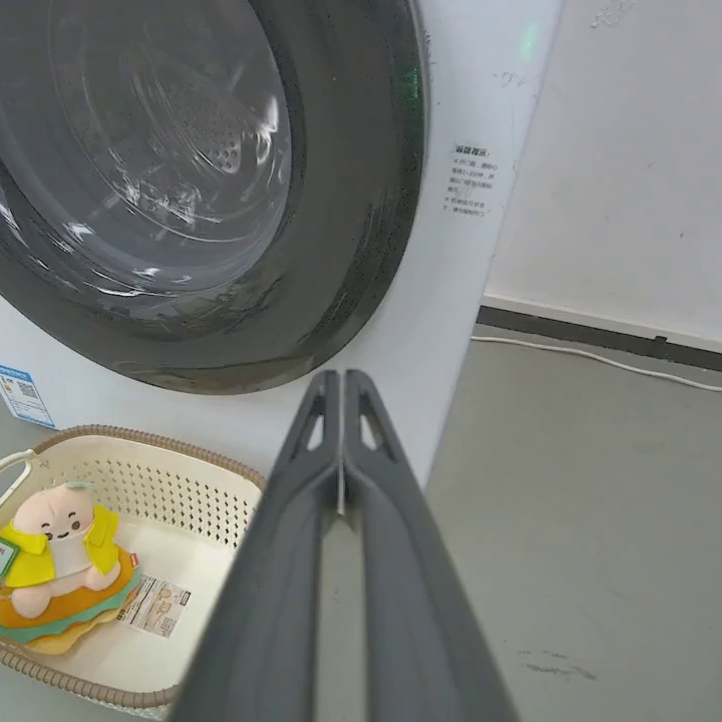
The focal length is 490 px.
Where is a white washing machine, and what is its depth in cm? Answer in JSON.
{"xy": [205, 173], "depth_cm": 45.4}
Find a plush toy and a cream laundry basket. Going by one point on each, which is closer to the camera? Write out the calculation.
Plush toy: at (71, 580), depth ≈ 48.7 cm
Cream laundry basket: at (183, 494), depth ≈ 58.7 cm
Depths: 48.7 < 58.7
Answer: plush toy
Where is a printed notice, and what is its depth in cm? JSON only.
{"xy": [155, 605], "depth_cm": 55.2}
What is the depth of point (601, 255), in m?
0.848
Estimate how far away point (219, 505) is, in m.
0.574
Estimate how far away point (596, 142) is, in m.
0.750
